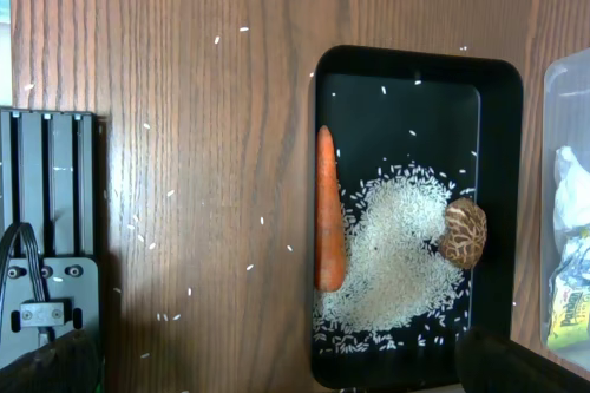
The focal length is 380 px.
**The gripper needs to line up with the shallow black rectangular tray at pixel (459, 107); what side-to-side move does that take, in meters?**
0.167 m to the right.

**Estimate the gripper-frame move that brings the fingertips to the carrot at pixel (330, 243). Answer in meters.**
0.043 m to the right, then 0.086 m down, then 0.196 m forward.

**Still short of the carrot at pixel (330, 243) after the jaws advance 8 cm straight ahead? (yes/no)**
Yes.

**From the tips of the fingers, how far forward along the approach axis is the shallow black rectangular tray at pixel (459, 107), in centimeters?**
About 28.7 cm.

